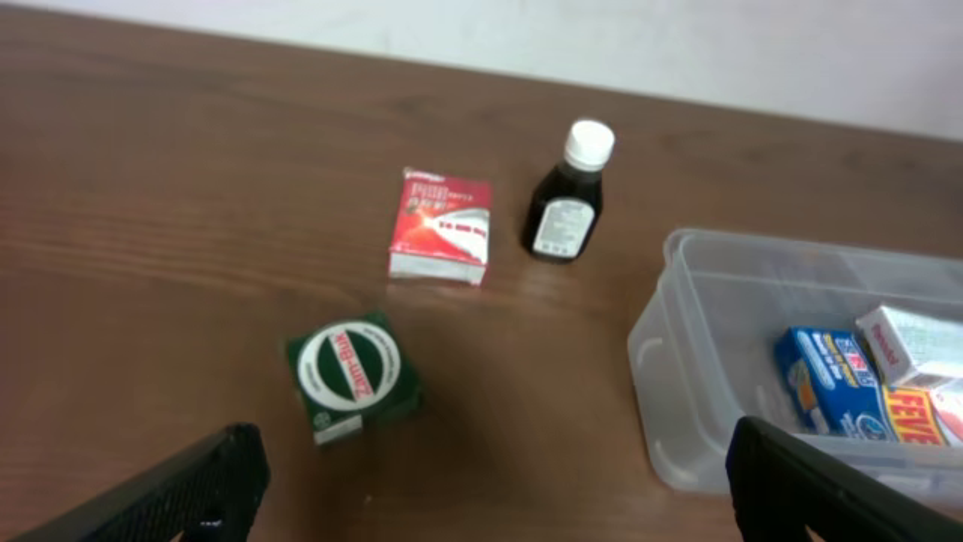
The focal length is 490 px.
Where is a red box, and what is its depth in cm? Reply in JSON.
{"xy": [440, 243], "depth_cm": 34.6}
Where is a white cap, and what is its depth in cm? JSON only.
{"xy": [590, 143], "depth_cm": 31.7}
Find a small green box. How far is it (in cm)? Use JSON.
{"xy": [352, 371], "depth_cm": 27.8}
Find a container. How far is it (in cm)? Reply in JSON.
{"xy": [747, 285], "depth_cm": 30.6}
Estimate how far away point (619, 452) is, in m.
0.301
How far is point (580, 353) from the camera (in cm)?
34.3
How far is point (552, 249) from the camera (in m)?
0.382
